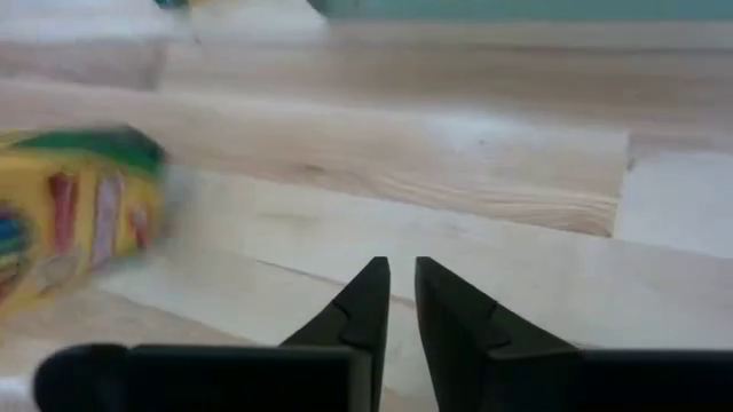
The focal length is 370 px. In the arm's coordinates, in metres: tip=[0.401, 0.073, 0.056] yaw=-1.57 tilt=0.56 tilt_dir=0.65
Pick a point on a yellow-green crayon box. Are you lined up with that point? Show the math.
Yellow-green crayon box: at (80, 175)
Where the gripper would land: (442, 258)
Offset right in the picture ≈ -0.154 m
Offset up in the picture ≈ 0.037 m
Picture right, in the arm's axes = (cos(yaw), sin(yaw)) = (cos(-1.57), sin(-1.57)) = (0.001, -1.000)
Picture up, in the arm's axes = (-sin(yaw), cos(yaw)) = (1.000, 0.001)
Move = offset right * picture right + offset up * picture up = -0.154 * (0.001, -1.000) + 0.037 * (1.000, 0.001) = (0.037, 0.154) m
Target = tip + move = (0.401, 0.073) + (0.037, 0.154) = (0.438, 0.227) m
Distance to move = sqrt(0.037^2 + 0.154^2) = 0.158 m
Lined up (within 0.02 m)? 0.158 >= 0.02, so no
